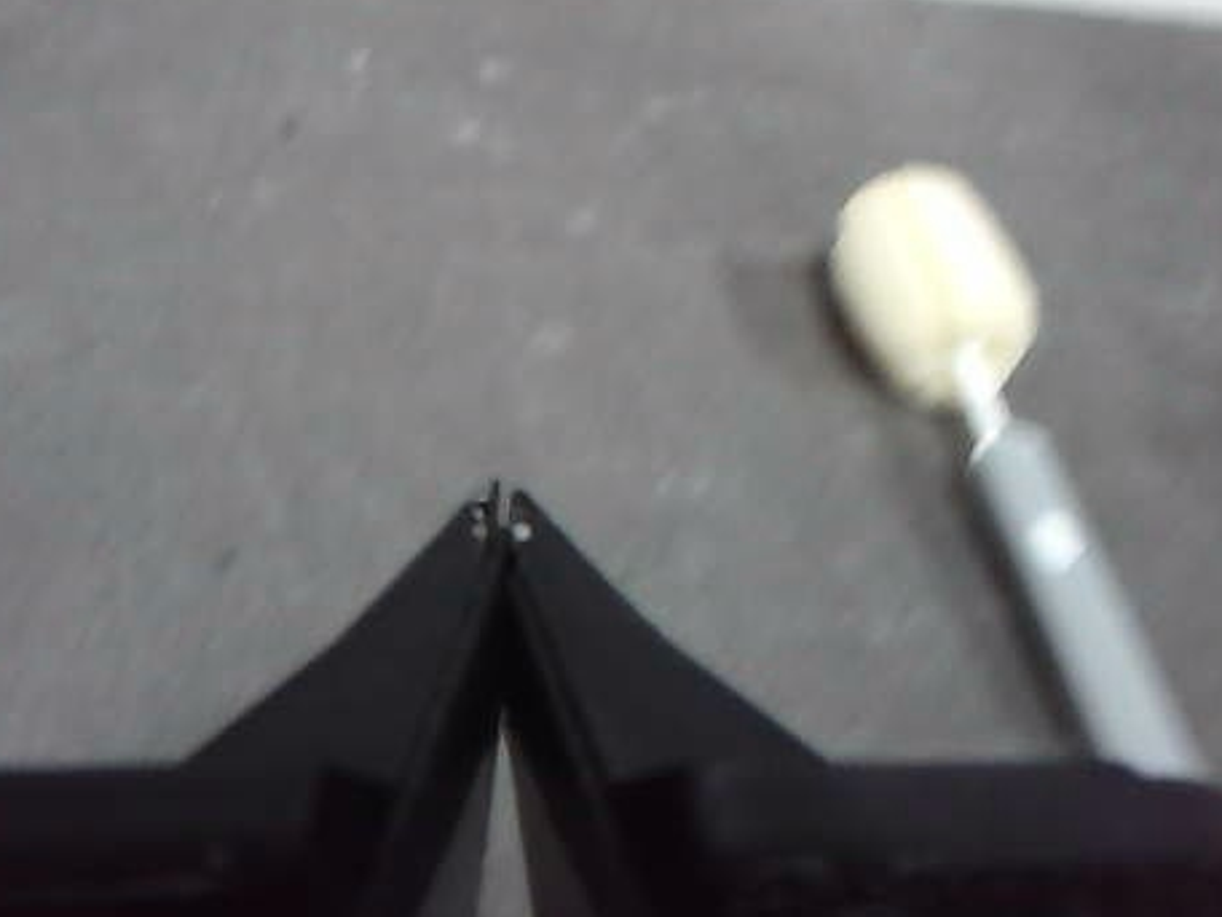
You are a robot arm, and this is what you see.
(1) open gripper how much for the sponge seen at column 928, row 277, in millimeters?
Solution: about 61 mm
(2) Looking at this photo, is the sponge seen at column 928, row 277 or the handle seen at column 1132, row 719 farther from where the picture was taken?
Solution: the sponge
